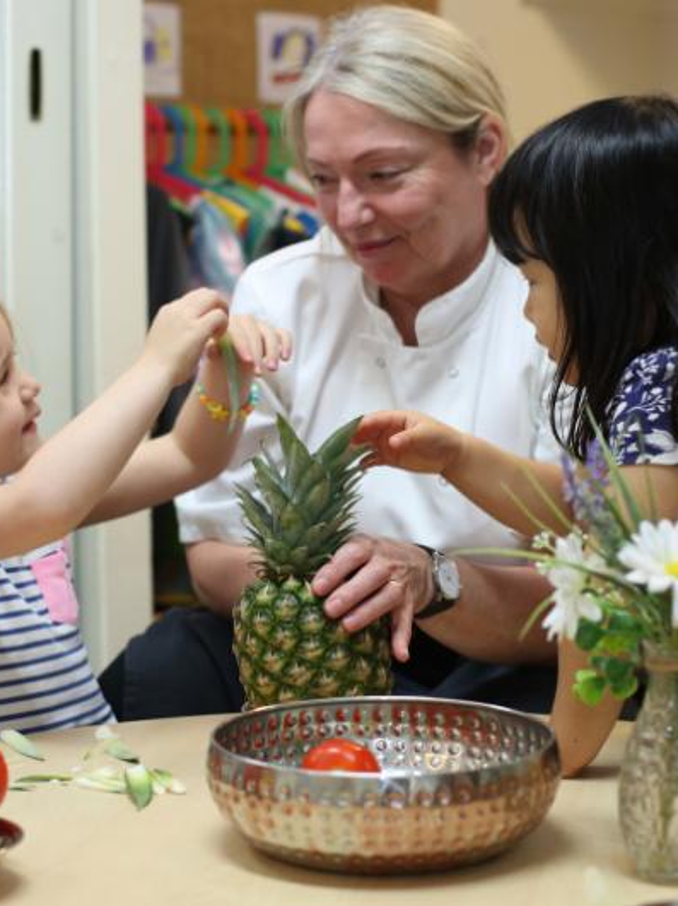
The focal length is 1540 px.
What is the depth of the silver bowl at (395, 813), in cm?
110.4
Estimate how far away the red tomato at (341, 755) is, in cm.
118.8
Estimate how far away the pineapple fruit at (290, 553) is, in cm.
152.7
